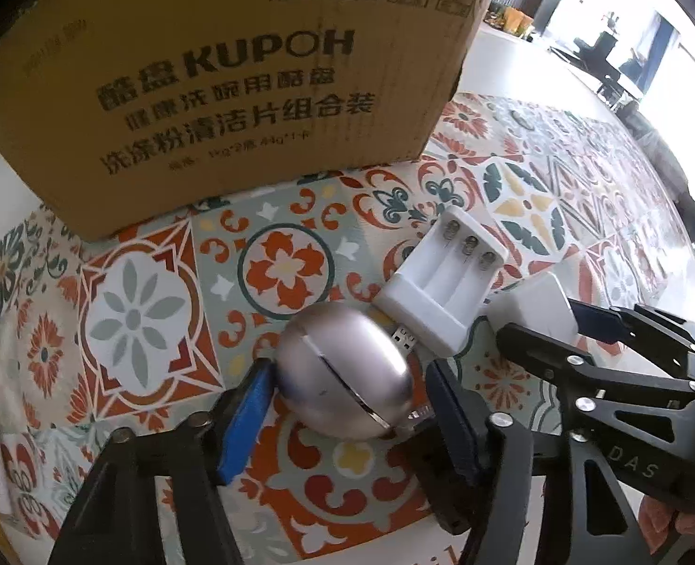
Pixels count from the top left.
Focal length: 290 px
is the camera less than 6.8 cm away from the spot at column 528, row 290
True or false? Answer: false
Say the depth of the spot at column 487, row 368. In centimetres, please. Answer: approx. 14 cm
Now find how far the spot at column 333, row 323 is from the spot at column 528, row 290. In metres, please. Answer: approx. 0.10 m
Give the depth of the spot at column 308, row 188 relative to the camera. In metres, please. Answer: approx. 0.17 m
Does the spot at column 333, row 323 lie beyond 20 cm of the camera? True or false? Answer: false
